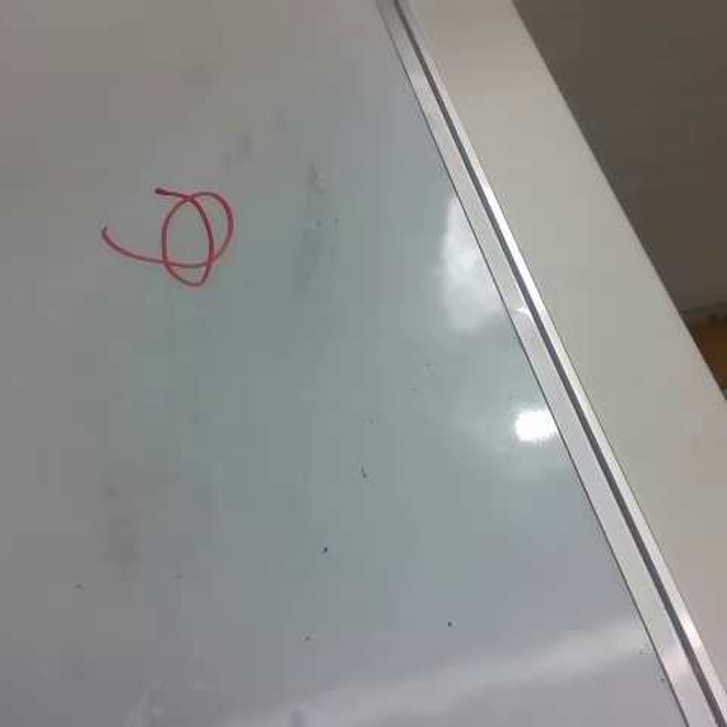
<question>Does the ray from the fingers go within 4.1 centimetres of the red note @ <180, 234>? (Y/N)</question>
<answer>N</answer>
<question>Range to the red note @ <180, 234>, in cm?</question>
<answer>48 centimetres</answer>
